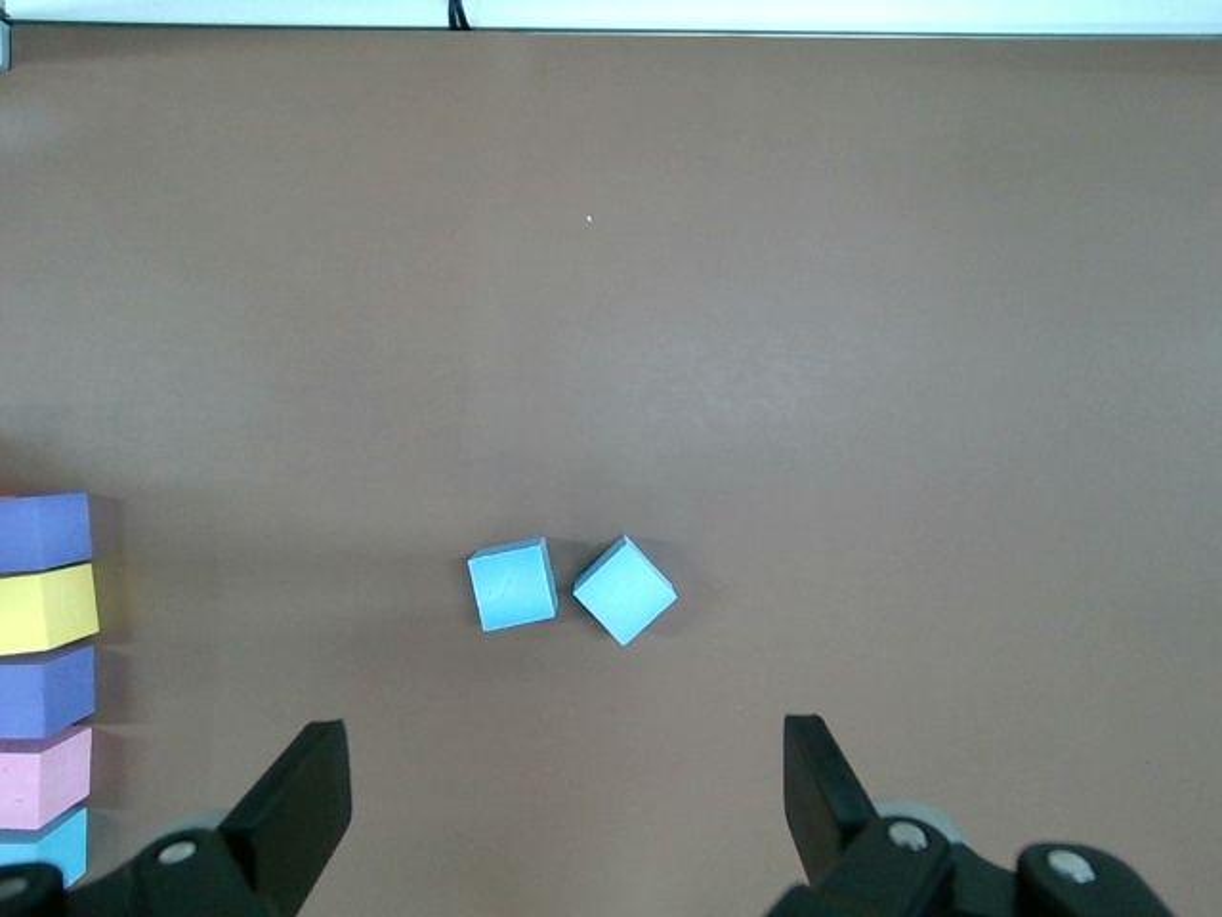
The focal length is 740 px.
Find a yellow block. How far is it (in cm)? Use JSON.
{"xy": [48, 610], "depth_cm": 59.9}
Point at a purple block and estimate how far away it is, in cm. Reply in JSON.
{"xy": [44, 530], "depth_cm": 59.6}
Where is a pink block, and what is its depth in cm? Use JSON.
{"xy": [44, 772], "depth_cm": 59.7}
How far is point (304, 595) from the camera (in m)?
0.65
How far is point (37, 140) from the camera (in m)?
0.64
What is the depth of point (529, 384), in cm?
64.7
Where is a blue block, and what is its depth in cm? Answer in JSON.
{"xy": [625, 591], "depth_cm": 60.3}
